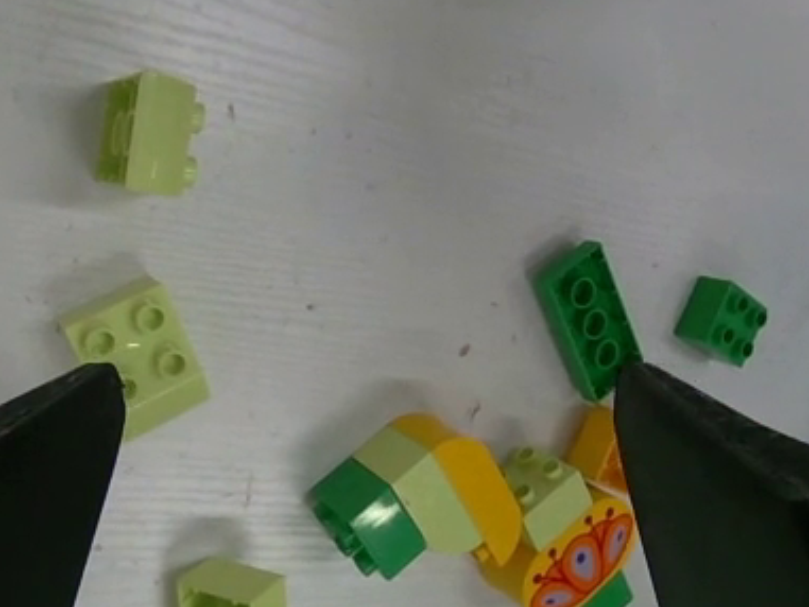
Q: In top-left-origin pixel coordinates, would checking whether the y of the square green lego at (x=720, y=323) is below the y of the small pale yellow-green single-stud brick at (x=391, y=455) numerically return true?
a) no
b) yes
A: b
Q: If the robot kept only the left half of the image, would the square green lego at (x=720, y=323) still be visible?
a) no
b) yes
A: a
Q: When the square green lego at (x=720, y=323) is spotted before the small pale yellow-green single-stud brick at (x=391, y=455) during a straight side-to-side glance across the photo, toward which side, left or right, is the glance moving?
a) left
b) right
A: a
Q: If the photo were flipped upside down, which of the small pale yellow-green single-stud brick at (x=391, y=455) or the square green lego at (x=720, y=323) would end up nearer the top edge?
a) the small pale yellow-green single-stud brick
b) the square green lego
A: a
